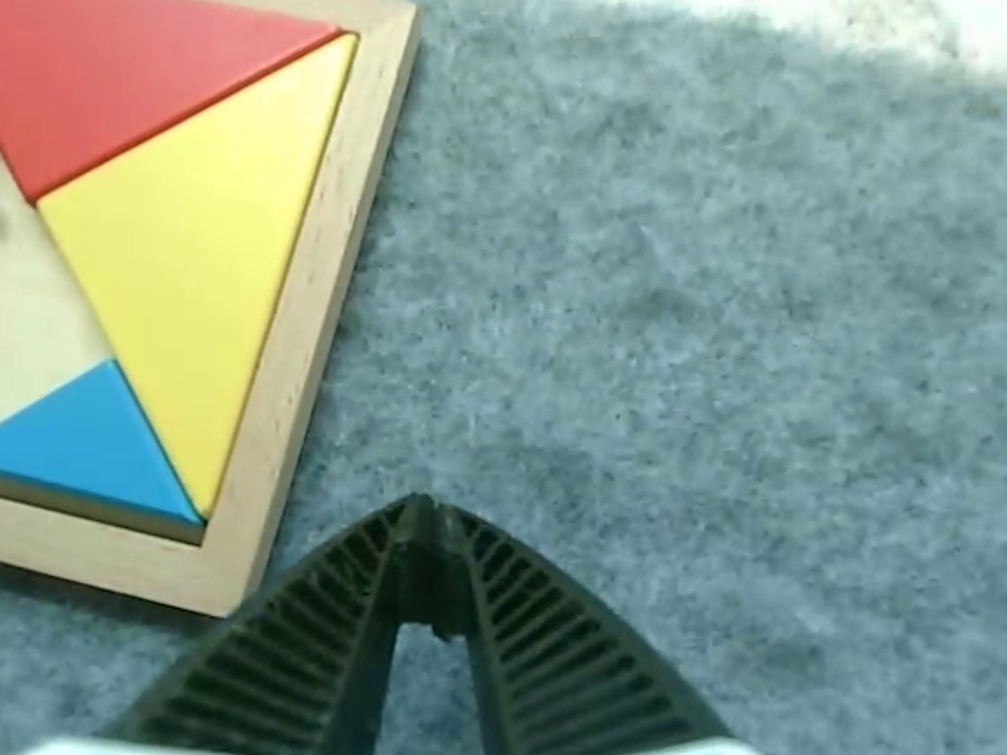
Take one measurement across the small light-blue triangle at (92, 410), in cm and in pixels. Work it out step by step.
Real size ~ 2.2 cm
Edges: (72, 493), (104, 361)
Apparent size = sqrt((104 - 72)**2 + (493 - 361)**2) = 136 px
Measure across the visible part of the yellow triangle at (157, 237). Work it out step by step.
Real size ~ 4.6 cm
Edges: (40, 201), (283, 277)
Apparent size = sqrt((283 - 40)**2 + (277 - 201)**2) = 255 px
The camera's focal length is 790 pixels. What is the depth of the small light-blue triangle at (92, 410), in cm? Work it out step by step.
Depth = focal length * real size / apparent size = 790 * 2.2 / 136 = 12.8 cm
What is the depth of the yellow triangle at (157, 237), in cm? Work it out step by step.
Depth = focal length * real size / apparent size = 790 * 4.6 / 255 = 14.3 cm
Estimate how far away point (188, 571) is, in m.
0.13
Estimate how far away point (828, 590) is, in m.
0.14
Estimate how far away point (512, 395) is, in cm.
14.2
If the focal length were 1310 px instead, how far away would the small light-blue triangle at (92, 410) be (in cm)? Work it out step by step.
Depth = focal length * real size / apparent size = 1310 * 2.2 / 136 = 21.2 cm
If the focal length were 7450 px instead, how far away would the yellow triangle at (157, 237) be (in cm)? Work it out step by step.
Depth = focal length * real size / apparent size = 7450 * 4.6 / 255 = 134.4 cm
